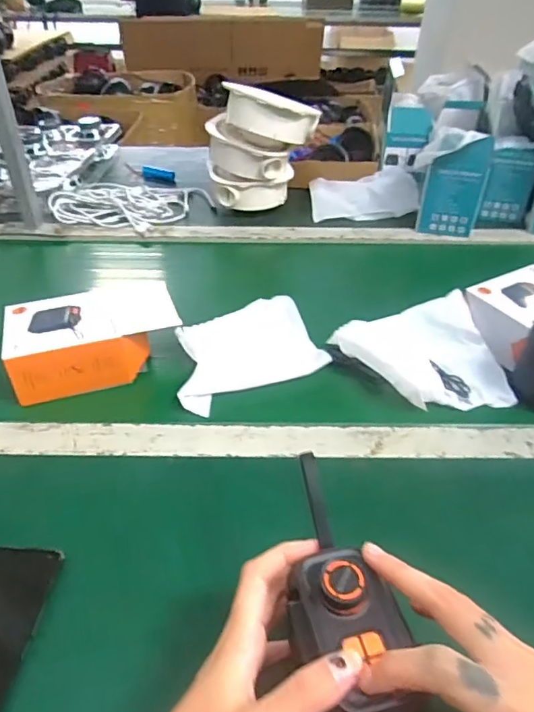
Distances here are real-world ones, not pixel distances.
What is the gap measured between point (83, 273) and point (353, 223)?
465 millimetres

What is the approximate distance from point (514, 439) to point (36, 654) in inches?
16.92

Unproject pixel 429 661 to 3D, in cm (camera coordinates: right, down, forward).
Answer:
(6.9, 13.0, 22.1)

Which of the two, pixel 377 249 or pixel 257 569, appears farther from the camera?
pixel 377 249

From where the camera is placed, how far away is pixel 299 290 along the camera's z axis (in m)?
1.010

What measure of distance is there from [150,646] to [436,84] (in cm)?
107.2

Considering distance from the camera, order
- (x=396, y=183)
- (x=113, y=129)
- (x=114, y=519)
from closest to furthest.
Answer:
(x=114, y=519), (x=396, y=183), (x=113, y=129)

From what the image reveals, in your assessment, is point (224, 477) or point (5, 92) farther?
point (5, 92)

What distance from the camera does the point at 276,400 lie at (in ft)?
2.109

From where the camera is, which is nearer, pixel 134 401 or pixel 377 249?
pixel 134 401

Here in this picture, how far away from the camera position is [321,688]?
232mm

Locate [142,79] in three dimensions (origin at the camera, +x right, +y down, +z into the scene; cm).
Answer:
(-54.3, -120.6, 223.3)

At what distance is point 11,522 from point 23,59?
2.662 metres

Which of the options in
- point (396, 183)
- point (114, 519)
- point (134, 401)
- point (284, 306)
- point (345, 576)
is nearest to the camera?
point (345, 576)

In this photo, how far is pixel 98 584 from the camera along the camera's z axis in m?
0.367

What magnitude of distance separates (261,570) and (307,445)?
198 millimetres

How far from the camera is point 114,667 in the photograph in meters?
0.327

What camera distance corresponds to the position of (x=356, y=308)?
99.9 cm

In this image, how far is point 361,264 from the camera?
961mm

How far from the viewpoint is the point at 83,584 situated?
367 millimetres

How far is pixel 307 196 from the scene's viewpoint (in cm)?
91.0

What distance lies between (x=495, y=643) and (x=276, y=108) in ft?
2.270

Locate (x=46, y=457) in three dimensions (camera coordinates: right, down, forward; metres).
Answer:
(-0.199, 0.091, 0.467)
